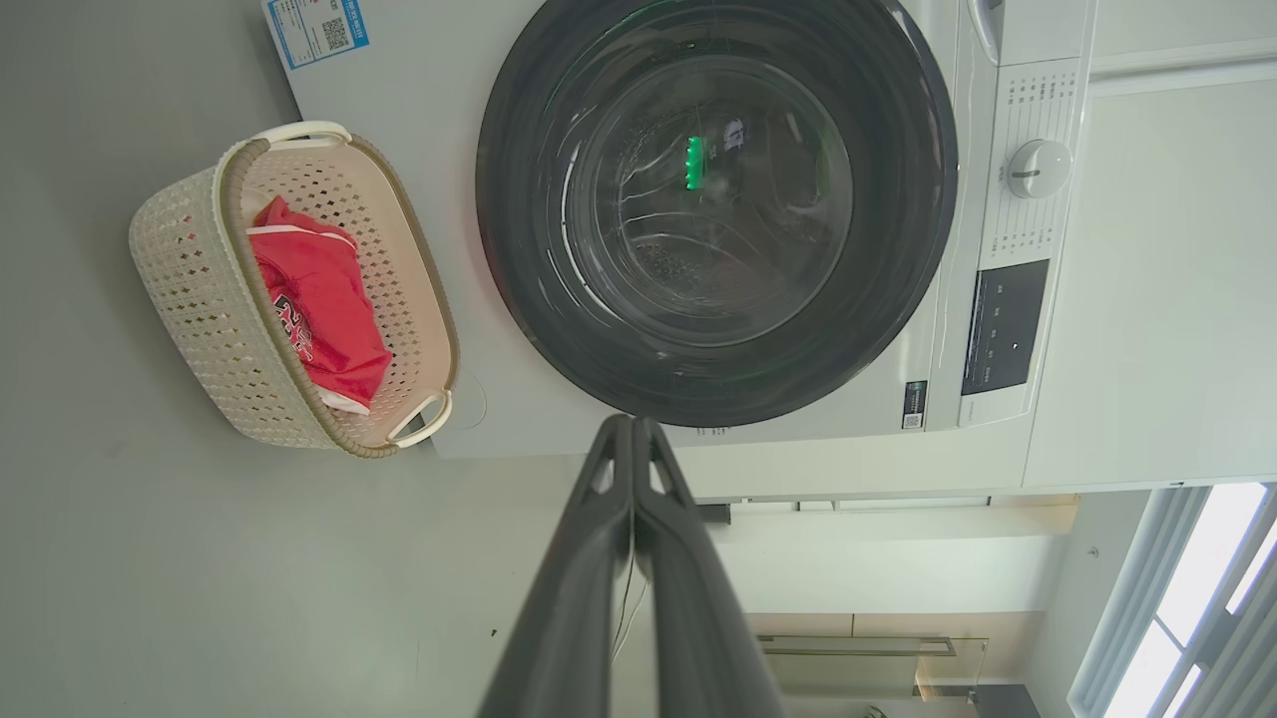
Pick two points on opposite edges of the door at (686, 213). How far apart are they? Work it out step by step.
True size ~ 43.4 cm
Edges: (478, 213), (952, 213)
Apparent size = 952 - 478 = 474 px
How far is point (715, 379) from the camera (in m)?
0.55
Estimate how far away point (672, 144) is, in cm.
47.5
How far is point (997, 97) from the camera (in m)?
0.42
